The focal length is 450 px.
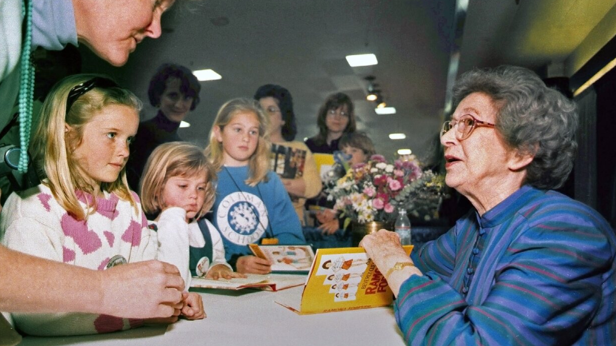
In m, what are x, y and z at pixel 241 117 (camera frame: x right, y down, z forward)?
(-0.37, -0.31, 2.50)

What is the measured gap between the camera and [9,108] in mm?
970

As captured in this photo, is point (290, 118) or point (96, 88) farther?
point (290, 118)

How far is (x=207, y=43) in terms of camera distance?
2374mm

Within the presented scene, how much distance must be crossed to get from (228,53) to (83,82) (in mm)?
1114

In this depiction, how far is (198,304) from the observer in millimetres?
1349

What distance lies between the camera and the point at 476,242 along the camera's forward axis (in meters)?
1.36

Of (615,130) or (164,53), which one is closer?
(164,53)

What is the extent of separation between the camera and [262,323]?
1.32 metres

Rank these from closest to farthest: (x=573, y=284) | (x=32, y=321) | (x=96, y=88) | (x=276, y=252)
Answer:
(x=573, y=284), (x=32, y=321), (x=96, y=88), (x=276, y=252)

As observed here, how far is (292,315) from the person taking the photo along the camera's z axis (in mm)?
1413

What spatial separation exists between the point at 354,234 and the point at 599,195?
1.77 metres

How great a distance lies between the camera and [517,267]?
978 mm

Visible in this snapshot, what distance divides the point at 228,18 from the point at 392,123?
3.77 feet

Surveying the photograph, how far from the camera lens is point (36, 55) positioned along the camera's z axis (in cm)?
154

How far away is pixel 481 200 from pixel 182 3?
1889 mm

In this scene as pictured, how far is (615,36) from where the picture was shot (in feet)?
9.38

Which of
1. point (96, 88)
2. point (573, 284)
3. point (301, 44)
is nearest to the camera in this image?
point (573, 284)

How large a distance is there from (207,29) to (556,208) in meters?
1.90

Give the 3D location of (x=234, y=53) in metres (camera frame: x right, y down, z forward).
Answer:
(-0.41, -0.67, 2.49)

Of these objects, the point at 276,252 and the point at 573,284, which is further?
the point at 276,252

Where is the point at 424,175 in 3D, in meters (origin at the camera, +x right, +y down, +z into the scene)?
(0.67, 0.01, 2.58)

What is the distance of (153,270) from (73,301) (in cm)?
17
